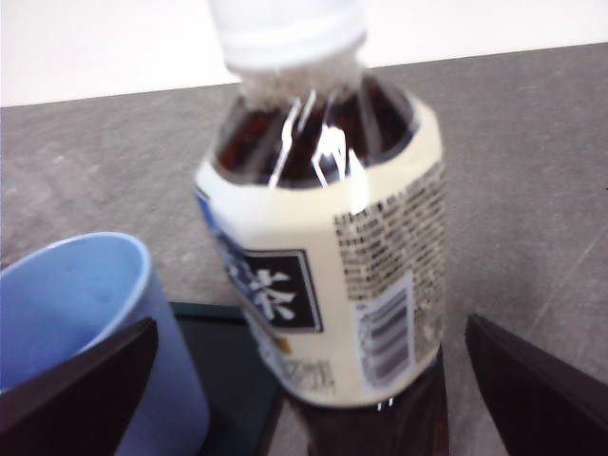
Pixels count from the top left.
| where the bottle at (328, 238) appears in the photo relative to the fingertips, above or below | above |
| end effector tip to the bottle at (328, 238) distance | 5.6 centimeters |
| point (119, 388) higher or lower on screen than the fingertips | lower |
